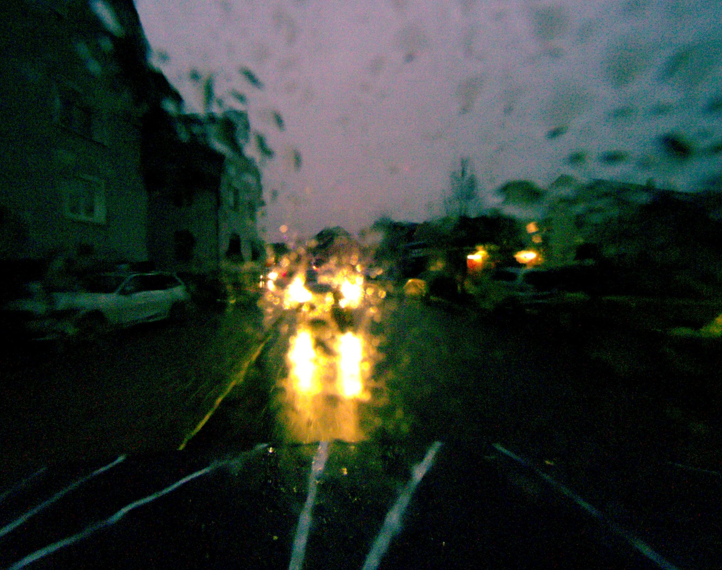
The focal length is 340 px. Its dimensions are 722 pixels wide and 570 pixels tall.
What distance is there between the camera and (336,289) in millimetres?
10781

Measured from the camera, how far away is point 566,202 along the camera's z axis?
32812mm

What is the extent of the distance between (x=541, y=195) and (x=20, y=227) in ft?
126

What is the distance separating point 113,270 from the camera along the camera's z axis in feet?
30.1

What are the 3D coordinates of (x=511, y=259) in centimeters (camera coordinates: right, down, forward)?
(1015, -176, 2426)

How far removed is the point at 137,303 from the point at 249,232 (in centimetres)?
1472

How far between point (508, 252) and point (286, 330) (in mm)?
19549

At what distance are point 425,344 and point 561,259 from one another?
91.9 feet

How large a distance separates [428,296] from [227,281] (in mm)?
10604

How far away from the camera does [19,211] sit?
6569 millimetres

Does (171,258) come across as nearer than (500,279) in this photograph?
No

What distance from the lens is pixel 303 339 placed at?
8155mm

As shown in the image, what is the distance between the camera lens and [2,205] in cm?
620

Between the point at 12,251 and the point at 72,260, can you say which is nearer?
the point at 12,251

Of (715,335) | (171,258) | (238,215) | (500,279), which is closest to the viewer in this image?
(715,335)

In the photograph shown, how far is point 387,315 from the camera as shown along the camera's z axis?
41.1 ft

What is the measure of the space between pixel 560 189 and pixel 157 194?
33.9 m

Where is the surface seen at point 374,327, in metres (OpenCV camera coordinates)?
(0.35, 1.23, 9.93)

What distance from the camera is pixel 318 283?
10.6m

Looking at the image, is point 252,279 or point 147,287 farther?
point 252,279

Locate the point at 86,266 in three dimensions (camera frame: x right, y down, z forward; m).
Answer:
(-7.34, -0.47, 8.26)

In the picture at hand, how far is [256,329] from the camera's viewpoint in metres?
9.31

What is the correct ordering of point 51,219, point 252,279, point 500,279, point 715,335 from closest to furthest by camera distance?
point 715,335
point 51,219
point 500,279
point 252,279
